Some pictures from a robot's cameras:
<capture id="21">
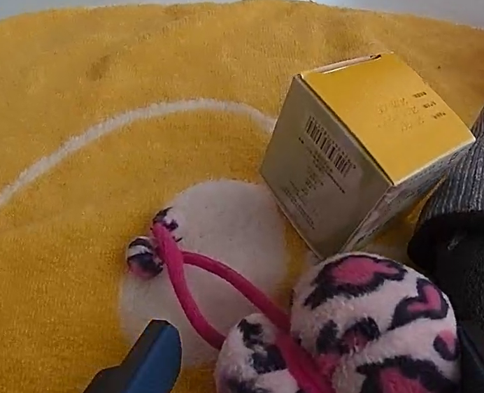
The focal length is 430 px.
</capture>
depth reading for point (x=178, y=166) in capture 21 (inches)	6.7
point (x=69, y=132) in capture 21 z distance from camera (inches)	7.0
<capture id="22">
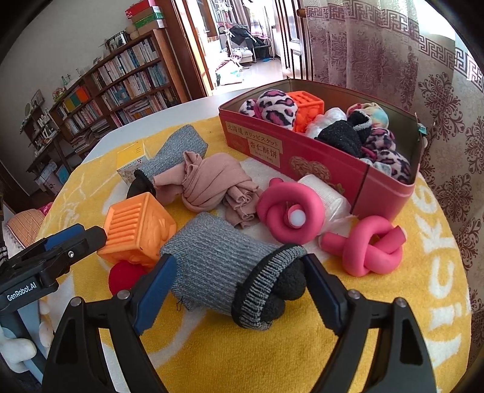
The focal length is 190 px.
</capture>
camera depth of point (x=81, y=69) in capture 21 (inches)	8.1
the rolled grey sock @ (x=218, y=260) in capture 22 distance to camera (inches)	4.2
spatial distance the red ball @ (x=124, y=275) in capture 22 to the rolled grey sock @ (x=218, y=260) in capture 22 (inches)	3.3
